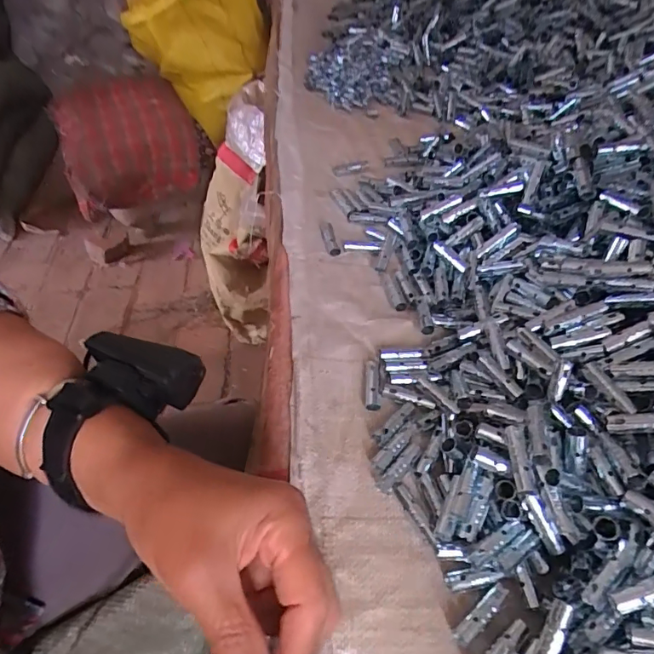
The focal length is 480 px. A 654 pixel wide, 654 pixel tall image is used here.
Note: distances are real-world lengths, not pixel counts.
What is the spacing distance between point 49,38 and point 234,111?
601 mm

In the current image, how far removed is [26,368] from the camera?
0.898ft

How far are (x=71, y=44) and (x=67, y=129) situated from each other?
1.058ft

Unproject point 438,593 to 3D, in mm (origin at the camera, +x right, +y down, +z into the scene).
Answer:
(66, 157, 285)

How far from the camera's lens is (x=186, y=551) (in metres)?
0.207

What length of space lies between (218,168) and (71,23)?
1.672ft

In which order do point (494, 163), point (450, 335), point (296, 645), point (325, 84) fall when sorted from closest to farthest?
point (296, 645)
point (450, 335)
point (494, 163)
point (325, 84)

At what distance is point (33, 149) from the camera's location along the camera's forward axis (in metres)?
1.089

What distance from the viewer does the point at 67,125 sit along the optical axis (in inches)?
34.71

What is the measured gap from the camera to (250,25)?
85.9 centimetres

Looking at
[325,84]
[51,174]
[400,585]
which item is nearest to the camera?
[400,585]

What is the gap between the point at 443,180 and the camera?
470 mm

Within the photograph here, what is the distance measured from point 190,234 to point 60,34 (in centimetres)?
48.6

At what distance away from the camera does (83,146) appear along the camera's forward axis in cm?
88.9

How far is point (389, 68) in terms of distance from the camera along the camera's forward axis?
61.9 centimetres

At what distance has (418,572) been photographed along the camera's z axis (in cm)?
29.2

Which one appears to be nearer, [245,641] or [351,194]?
[245,641]

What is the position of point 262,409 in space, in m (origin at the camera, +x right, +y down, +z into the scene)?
(-0.048, 0.062, 0.363)

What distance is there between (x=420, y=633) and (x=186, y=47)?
3.130 ft

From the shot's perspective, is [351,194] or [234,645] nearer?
[234,645]

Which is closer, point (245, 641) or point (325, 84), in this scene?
point (245, 641)

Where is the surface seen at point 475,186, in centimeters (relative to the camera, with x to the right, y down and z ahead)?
(13.7, -12.9, 44.5)

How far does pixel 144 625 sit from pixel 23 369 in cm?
20.6
